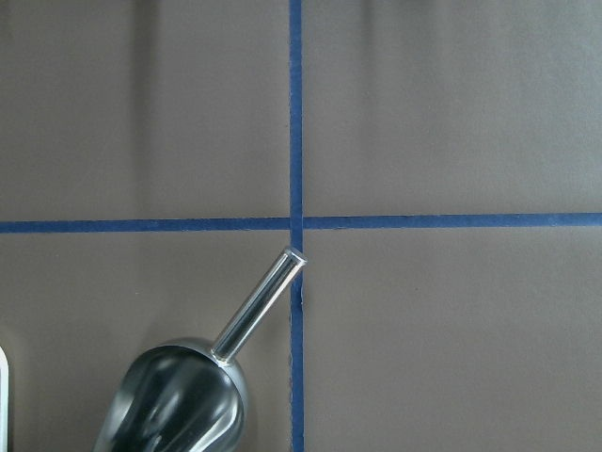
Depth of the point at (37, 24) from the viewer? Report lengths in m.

0.376 m.

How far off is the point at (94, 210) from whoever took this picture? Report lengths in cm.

36.8 cm.

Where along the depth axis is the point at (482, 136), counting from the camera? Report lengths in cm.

34.7 cm.

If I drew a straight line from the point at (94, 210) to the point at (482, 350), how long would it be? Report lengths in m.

0.337 m.

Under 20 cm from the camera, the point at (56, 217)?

No.

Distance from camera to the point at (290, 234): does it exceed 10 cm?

Yes.

